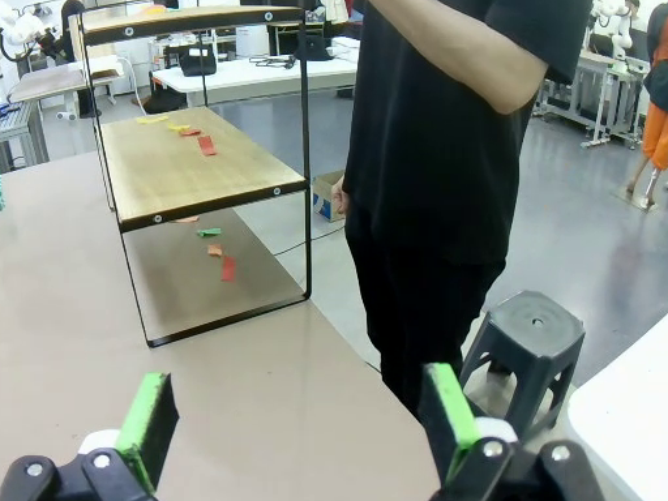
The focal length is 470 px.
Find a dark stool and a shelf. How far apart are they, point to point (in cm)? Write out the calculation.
Dark stool: pixel (527, 335), depth ≈ 106.1 cm
Shelf: pixel (209, 180), depth ≈ 52.0 cm
Offset across the image ≈ 78.4 cm
Depth offset = 106.1 - 52.0 = 54.1 cm
Straight-line distance = sqrt(offset across the image^2 + depth offset^2) = sqrt(78.4^2 + 54.1^2) = 95.3 cm
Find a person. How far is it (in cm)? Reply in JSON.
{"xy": [455, 108], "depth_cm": 53.3}
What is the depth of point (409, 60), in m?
0.55
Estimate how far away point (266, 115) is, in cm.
429.3
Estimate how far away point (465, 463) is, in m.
0.09
